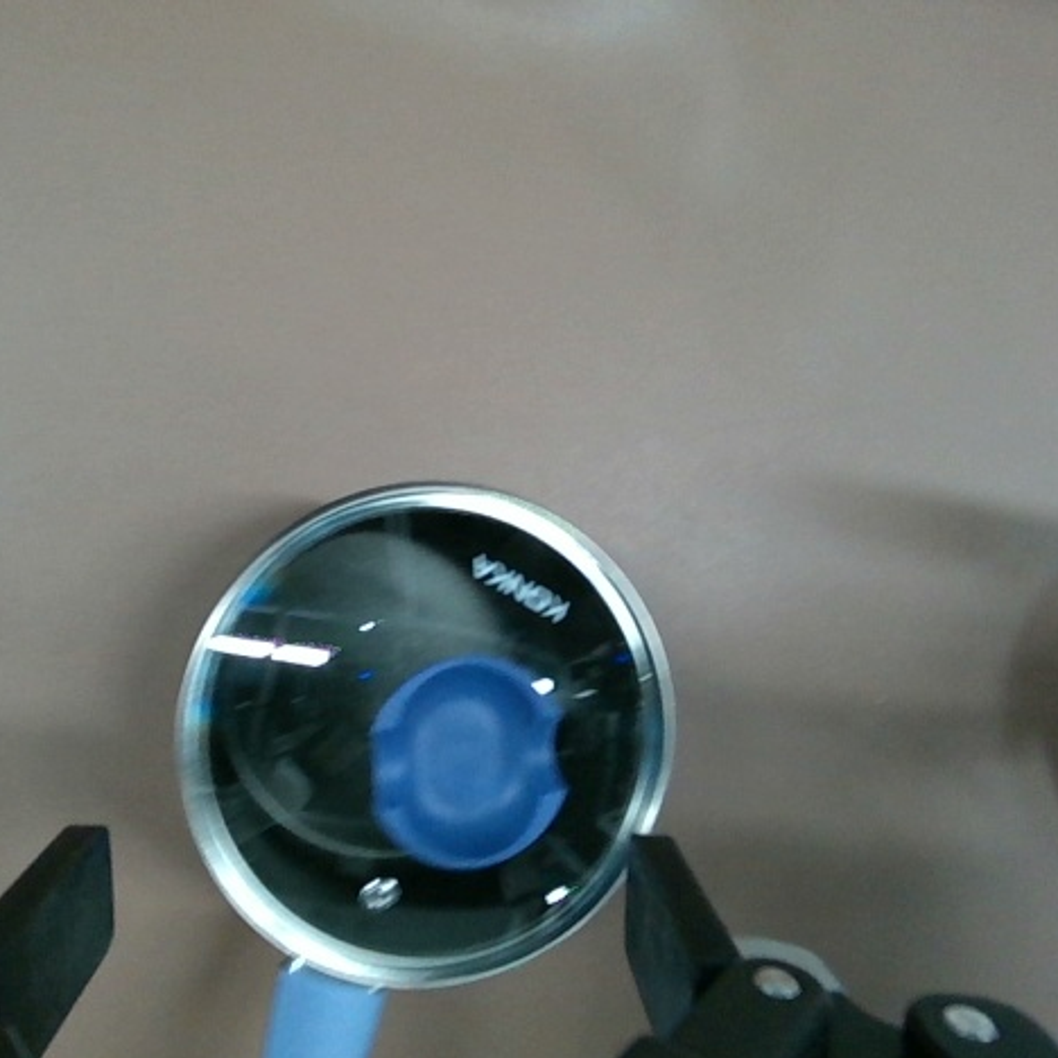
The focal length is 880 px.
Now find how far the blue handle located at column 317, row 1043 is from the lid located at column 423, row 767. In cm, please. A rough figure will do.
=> About 12 cm.
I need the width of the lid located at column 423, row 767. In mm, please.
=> About 172 mm.
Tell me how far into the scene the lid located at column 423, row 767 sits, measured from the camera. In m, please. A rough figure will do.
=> About 0.25 m.
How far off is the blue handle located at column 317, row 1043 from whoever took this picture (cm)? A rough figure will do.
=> About 30 cm.
